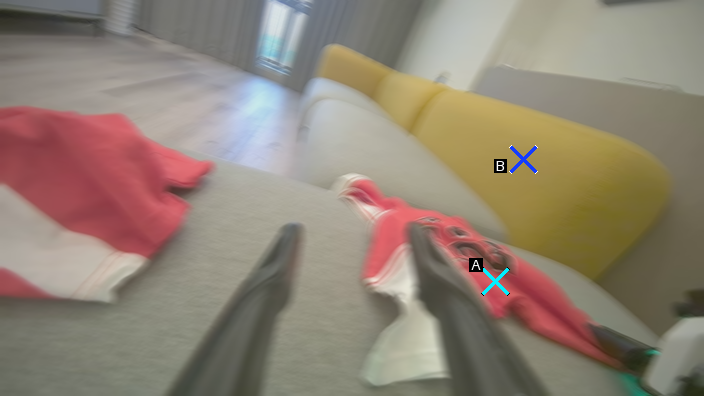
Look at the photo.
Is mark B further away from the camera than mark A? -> Yes
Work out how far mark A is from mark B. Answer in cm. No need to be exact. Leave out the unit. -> 67
